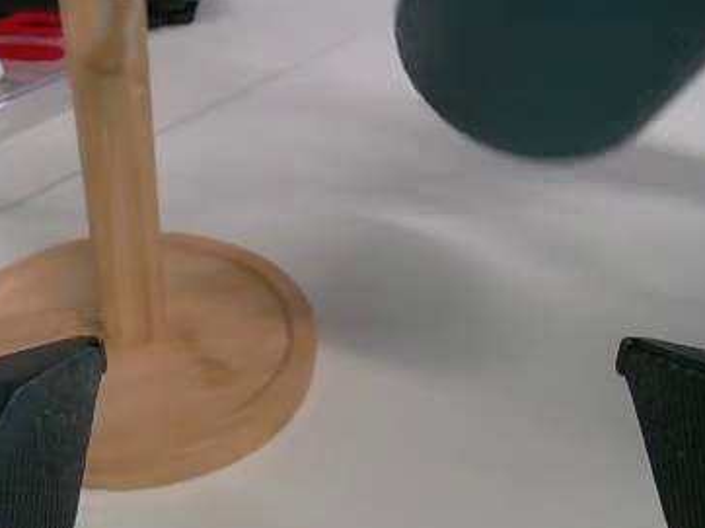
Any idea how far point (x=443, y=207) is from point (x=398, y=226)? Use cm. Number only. 3.1
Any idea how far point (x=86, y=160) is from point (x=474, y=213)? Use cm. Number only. 20.6
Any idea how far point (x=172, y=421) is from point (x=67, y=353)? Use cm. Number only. 15.6
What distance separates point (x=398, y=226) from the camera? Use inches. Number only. 14.3
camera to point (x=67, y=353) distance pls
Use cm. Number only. 8.9
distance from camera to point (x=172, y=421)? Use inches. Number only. 9.4
